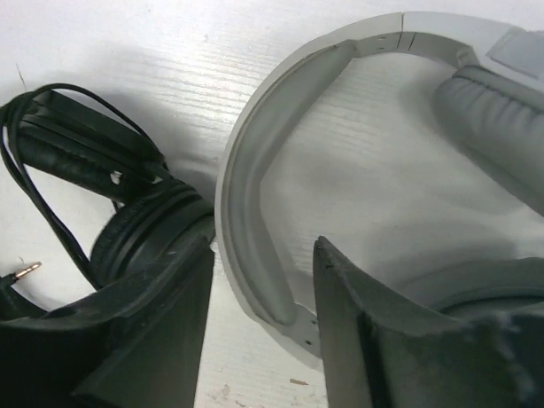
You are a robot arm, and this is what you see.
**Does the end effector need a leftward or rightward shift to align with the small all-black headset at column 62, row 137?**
left

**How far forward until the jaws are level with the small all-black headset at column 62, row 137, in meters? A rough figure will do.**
0.04 meters

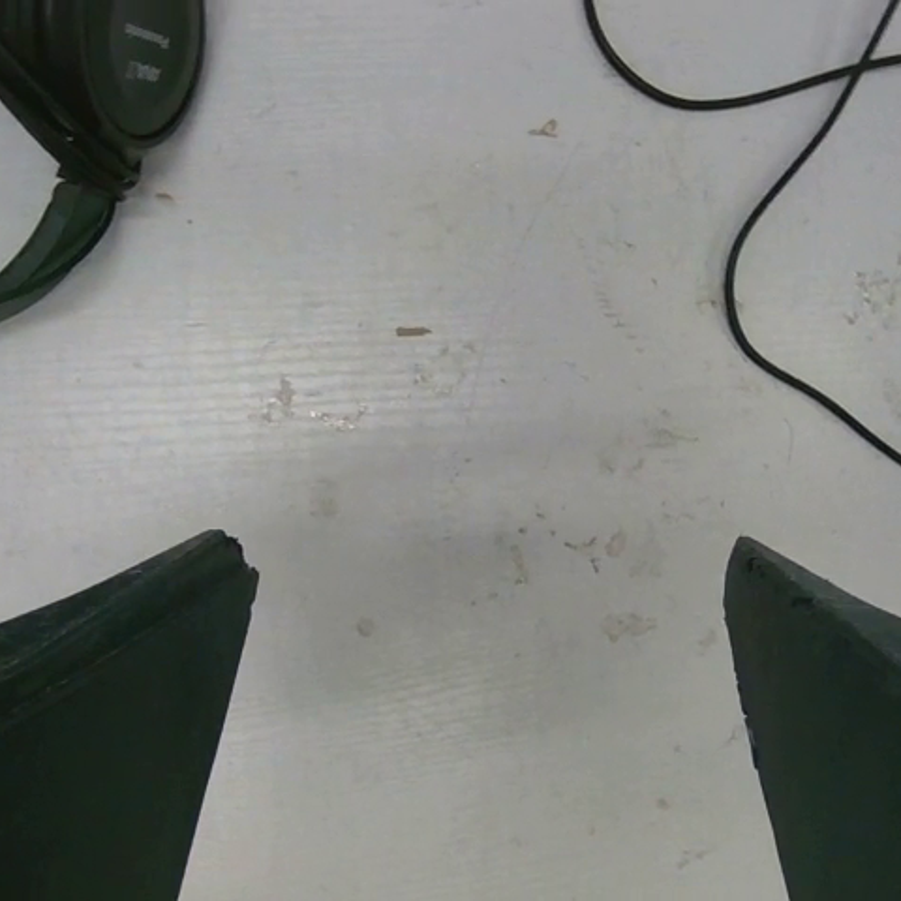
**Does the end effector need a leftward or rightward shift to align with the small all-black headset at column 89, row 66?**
left

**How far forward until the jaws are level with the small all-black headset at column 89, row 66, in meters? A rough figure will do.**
0.15 meters

